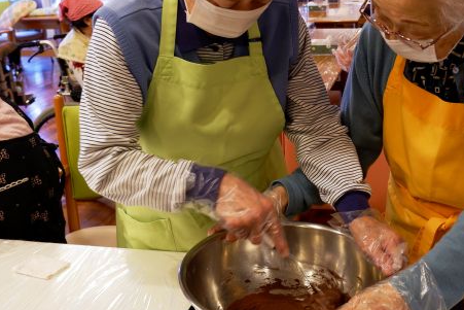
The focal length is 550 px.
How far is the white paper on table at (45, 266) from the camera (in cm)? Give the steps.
Opposite edges: (17, 265), (64, 270)
Real size ~ 9.7 cm
Apparent size = sqrt((64 - 17)**2 + (270 - 265)**2) = 47 px
Depth = focal length * real size / apparent size = 550 * 9.7 / 47 = 113.5 cm
